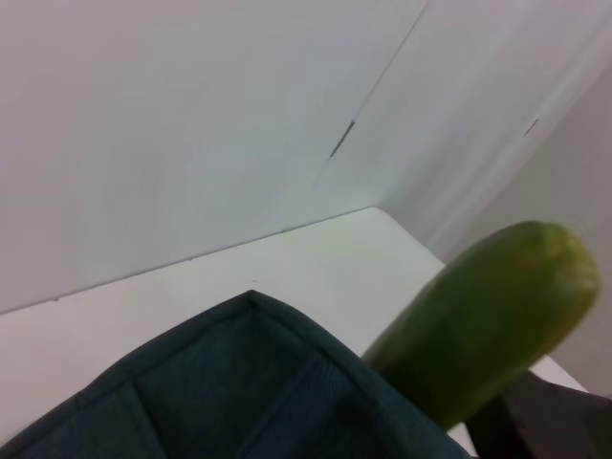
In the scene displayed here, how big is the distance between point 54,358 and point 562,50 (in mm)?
885

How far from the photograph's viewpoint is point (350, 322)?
0.589 metres

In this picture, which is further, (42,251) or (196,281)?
(196,281)

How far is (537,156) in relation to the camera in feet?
5.133

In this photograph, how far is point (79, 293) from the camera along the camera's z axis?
17.17 inches

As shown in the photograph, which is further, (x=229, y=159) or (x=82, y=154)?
(x=229, y=159)

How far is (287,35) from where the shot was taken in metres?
0.390

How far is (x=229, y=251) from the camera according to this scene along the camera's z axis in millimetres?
571

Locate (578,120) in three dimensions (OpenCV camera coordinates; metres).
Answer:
(0.707, -0.284, 1.498)

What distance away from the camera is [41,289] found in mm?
400

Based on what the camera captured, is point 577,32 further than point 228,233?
Yes

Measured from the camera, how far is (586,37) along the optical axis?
993 millimetres

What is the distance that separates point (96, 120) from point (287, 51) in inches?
5.74

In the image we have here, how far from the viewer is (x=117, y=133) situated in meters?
0.341

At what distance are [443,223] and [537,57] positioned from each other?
1.682 feet

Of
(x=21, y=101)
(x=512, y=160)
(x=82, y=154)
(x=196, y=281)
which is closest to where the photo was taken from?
(x=21, y=101)

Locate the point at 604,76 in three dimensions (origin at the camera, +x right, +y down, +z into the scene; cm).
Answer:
(74.9, -38.5, 144.6)

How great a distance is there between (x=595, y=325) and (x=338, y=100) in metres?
1.371

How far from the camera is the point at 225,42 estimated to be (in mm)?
352

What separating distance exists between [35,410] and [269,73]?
0.262m

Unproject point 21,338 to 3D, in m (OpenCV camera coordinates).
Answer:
(-0.181, 0.070, 0.382)

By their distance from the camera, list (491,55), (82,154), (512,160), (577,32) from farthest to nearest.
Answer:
(512,160)
(577,32)
(491,55)
(82,154)

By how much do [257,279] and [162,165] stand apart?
19.8cm
